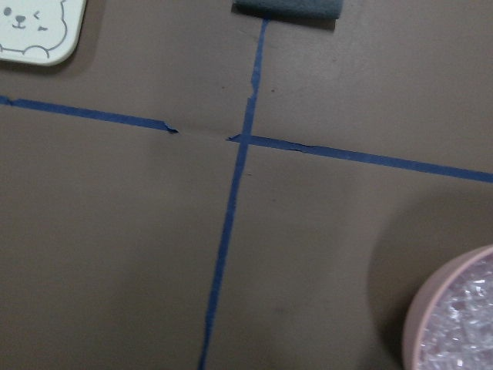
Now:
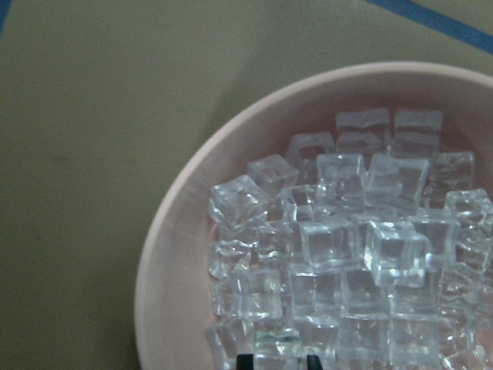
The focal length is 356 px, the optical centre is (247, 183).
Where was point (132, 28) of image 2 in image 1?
[311, 219]
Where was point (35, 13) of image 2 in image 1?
[249, 223]
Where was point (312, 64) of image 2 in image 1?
[424, 217]
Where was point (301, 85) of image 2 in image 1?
[474, 262]
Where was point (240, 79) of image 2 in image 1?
[384, 235]
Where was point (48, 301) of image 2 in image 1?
out of view
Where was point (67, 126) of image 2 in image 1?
[282, 288]
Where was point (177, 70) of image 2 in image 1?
[344, 238]
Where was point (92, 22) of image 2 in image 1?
[285, 221]
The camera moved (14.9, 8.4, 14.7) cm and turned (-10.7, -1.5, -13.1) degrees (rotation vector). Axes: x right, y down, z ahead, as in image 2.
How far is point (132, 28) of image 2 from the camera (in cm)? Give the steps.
Same point in image 1: (311, 219)
Lens distortion: small
Without the rotation = (311, 219) rotated by (10.7, 1.5, 13.1) degrees = (318, 168)
Parallax in x = 318 - 132 = 186 px
Pixels from centre = 318 - 247 = 71 px
Depth = (focal length × move right - pixels from centre × move ahead) / parallax = (356 × 14.9 - 71 × 14.7) / 186 = (5304.4 - 1043.7) / 186 = 4260.7 / 186 = 22.9 cm
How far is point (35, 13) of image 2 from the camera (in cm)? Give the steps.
Same point in image 1: (249, 223)
Lens distortion: small
Without the rotation = (249, 223) rotated by (10.7, 1.5, 13.1) degrees = (257, 157)
Parallax in x = 257 - 35 = 222 px
Pixels from centre = 257 - 247 = 10 px
Depth = (focal length × move right - pixels from centre × move ahead) / parallax = (356 × 14.9 - 10 × 14.7) / 222 = (5304.4 - 147) / 222 = 5157.4 / 222 = 23.2 cm
